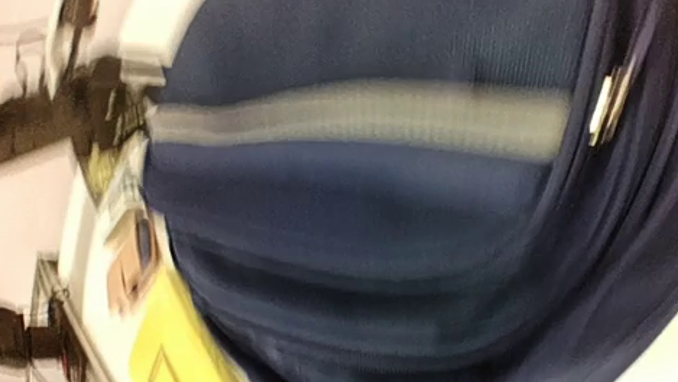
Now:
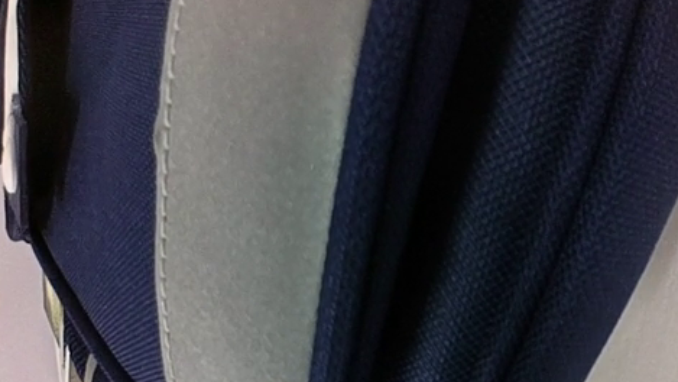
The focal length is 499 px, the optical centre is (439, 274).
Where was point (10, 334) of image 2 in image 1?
[32, 172]
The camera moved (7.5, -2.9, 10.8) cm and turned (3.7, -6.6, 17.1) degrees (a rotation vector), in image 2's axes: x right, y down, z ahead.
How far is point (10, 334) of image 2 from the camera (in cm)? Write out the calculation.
Same point in image 1: (32, 172)
Lens distortion: too large to triangulate
Estimated depth ≈ 57.9 cm
